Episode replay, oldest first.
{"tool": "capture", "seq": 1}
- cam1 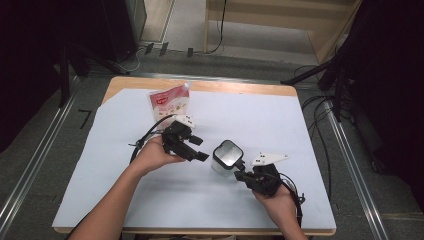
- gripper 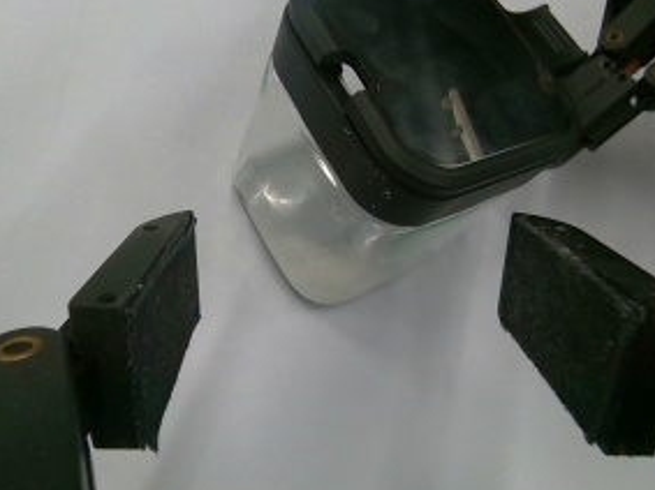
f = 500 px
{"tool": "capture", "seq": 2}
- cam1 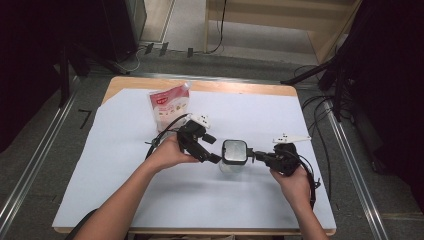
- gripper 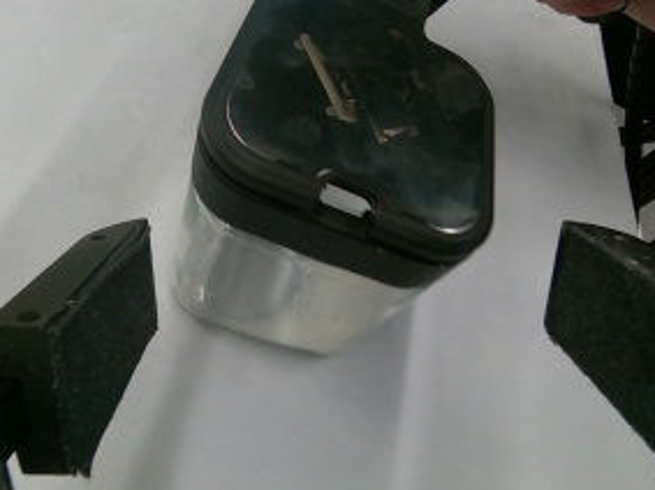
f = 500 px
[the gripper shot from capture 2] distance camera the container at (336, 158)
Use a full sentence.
In camera coordinates, the container at (336, 158) has a depth of 4.5 inches.

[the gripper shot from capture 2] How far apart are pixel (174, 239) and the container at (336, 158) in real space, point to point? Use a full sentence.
Between pixel (174, 239) and the container at (336, 158), the distance is 3.7 inches.

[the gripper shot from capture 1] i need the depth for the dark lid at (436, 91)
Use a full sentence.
The dark lid at (436, 91) is at a depth of 5.3 inches.

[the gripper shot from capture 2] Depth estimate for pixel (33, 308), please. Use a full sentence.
The picture puts pixel (33, 308) at a depth of 2.6 inches.

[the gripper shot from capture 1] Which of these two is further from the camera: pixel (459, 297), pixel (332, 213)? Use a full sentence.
Checking pixel (459, 297) against pixel (332, 213), the farther from the camera turns out to be pixel (459, 297).

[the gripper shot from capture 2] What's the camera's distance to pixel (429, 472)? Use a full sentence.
Pixel (429, 472) lies at roughly 7.1 inches from the camera.

